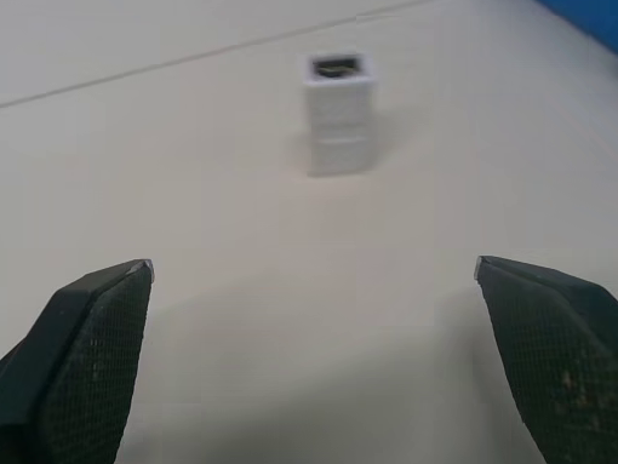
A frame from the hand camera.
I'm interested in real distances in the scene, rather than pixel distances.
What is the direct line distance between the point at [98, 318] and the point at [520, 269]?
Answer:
around 7.3 cm
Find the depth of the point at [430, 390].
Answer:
around 10.0 cm
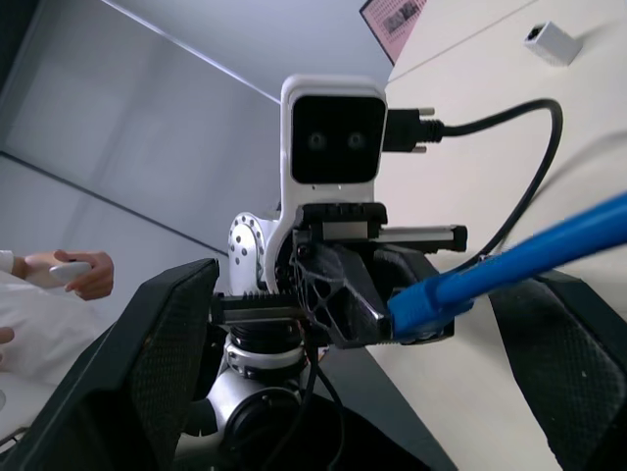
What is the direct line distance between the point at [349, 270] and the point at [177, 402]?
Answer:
around 6.1 cm
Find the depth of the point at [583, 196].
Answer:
around 22.7 cm
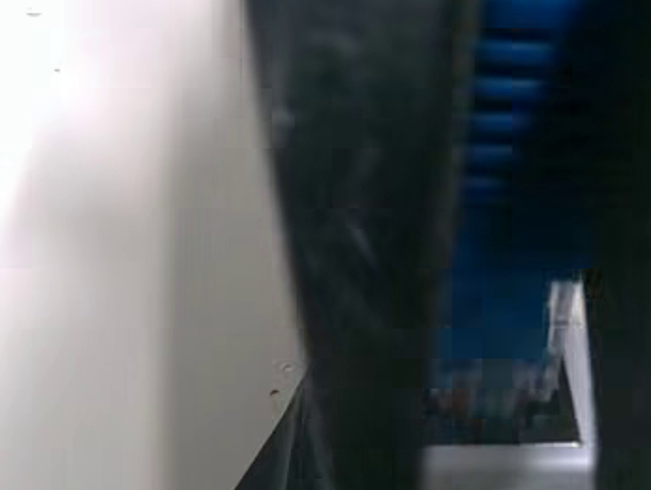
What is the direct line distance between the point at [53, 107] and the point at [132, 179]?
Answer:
around 2.8 cm
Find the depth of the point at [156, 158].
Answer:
around 14.1 cm
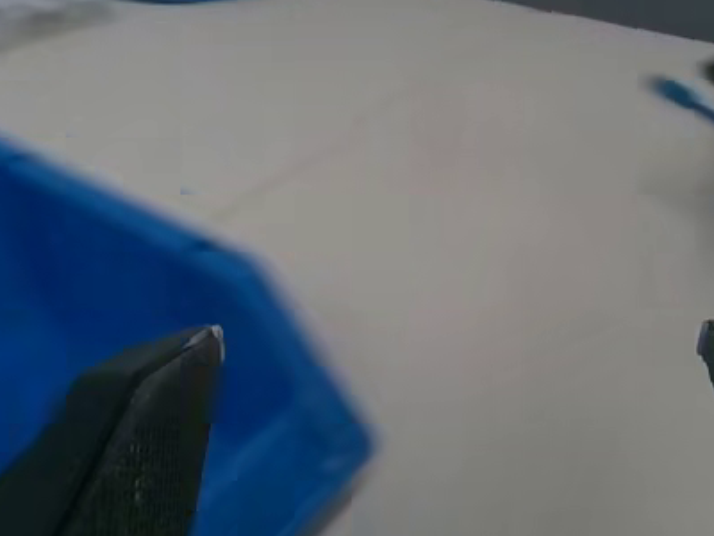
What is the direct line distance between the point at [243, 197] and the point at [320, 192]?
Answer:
around 4.0 cm
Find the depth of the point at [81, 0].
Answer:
around 60.2 cm
